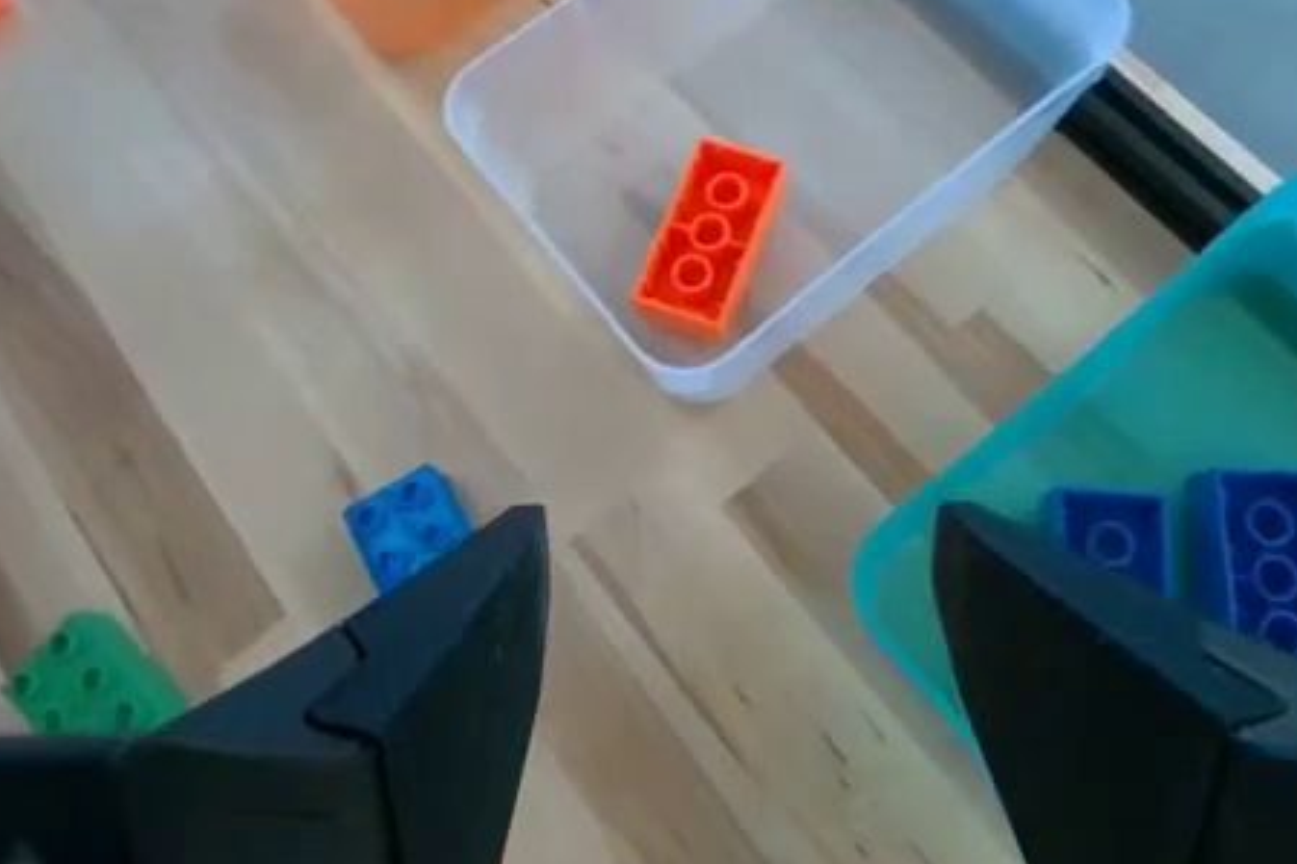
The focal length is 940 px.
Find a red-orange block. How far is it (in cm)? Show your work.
Location: (720, 218)
Endpoints: (674, 330), (747, 148)
Size in the image = sqrt((747 - 674)^2 + (330 - 148)^2) = 196 px
Actual size: about 6.9 cm
Depth = focal length * actual size / size in the image = 940 * 6.9 / 196 = 33.1 cm
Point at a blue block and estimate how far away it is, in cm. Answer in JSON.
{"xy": [1266, 593], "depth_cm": 27.0}
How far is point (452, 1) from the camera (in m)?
0.359
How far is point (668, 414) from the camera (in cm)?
32.3
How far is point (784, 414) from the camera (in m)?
0.321
